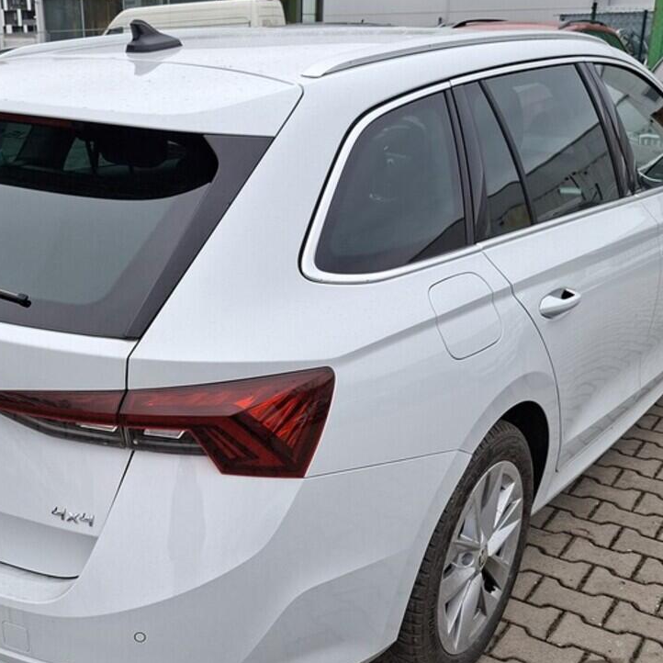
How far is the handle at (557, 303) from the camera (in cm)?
200.2
